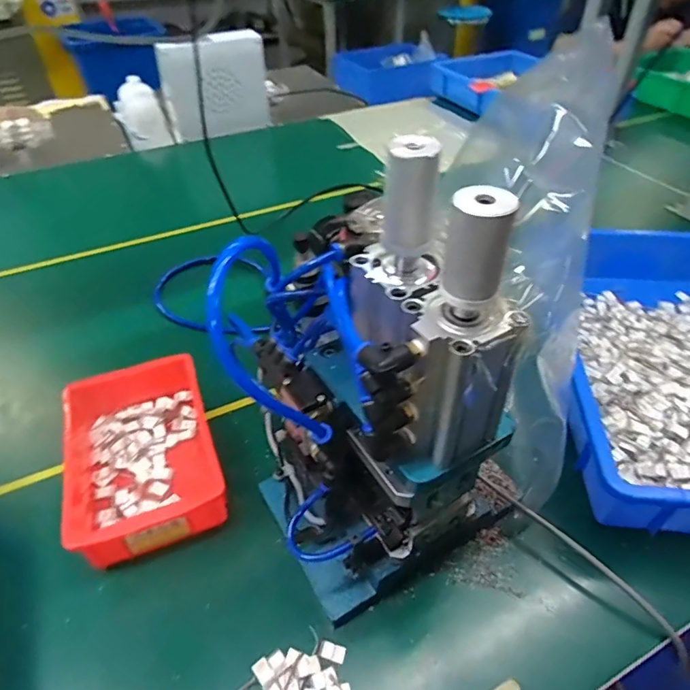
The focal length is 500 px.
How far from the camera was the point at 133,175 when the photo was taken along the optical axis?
1.12m

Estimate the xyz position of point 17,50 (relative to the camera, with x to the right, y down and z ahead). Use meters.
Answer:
(-1.324, -1.192, 2.017)

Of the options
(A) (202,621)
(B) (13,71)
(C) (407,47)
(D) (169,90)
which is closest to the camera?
(A) (202,621)

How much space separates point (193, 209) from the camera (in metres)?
1.19

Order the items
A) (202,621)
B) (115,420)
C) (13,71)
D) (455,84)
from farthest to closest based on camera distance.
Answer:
(13,71) → (455,84) → (115,420) → (202,621)

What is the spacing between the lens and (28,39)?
2.01m

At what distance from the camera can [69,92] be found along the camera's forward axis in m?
2.12

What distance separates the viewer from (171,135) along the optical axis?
113.4 cm

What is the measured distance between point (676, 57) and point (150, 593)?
184.6cm

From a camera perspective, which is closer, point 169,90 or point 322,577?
point 322,577

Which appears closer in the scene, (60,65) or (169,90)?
(169,90)

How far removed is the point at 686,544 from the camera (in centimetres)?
45.8

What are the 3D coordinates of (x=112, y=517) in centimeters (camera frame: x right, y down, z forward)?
(-21.8, 16.2, 46.9)

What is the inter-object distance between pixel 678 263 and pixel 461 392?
634mm

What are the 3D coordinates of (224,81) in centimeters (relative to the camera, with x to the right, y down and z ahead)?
(-25.5, -55.8, 106.0)

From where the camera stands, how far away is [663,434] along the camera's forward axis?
502 mm

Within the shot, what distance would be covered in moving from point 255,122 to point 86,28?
1.54 metres

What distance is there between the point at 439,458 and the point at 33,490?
406 mm

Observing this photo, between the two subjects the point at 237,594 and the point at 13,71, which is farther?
the point at 13,71

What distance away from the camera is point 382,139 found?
110.2 cm

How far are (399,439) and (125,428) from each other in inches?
13.89

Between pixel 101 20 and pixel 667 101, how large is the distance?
2.14 metres

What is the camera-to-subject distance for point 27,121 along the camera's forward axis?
45.16 inches
